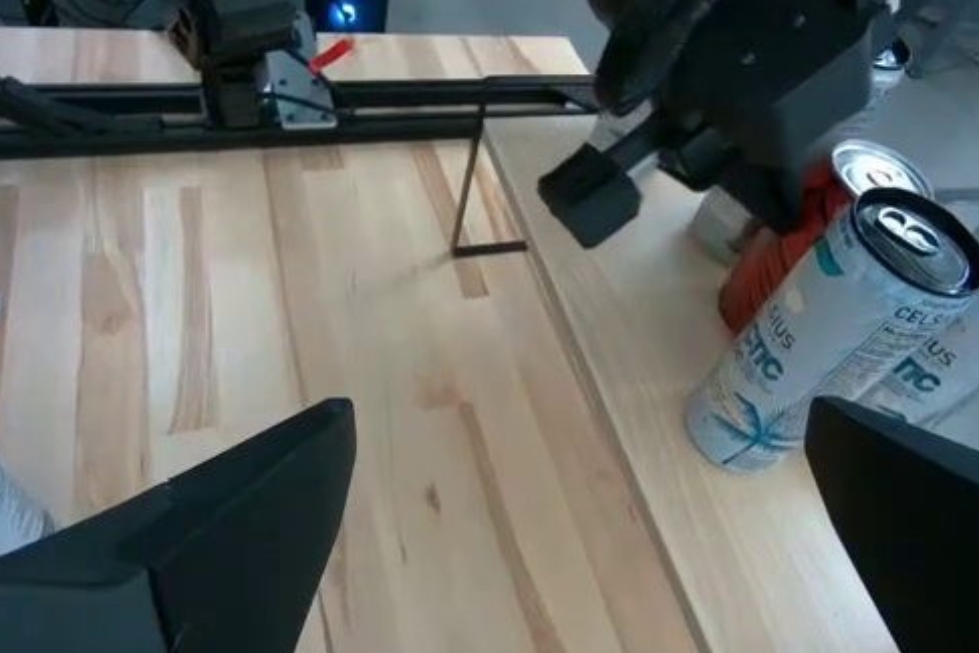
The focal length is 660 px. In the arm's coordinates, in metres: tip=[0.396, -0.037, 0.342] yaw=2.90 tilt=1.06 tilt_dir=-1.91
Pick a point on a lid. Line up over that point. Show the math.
Lid: pixel (871, 166)
Spot straight below the gripper: below the picture
Gap right in the picture ≈ 0.177 m
Gap up in the picture ≈ 0.218 m
Picture right, in the arm's axes = (cos(yaw), sin(yaw)) = (cos(2.90), sin(2.90)) = (-0.971, 0.239)
Picture up, in the arm's axes = (-sin(yaw), cos(yaw)) = (-0.239, -0.971)
Move = gap right · picture right + gap up · picture up = 0.177 · (-0.971, 0.239) + 0.218 · (-0.239, -0.971) = (-0.224, -0.169) m
New position = tip + move = (0.396, -0.037) + (-0.224, -0.169) = (0.172, -0.206) m
Distance to move = √((-0.224)² + (-0.169)²) = 0.281 m
Lined up before the move (within 0.02 m)? 0.281 ≥ 0.02, so no
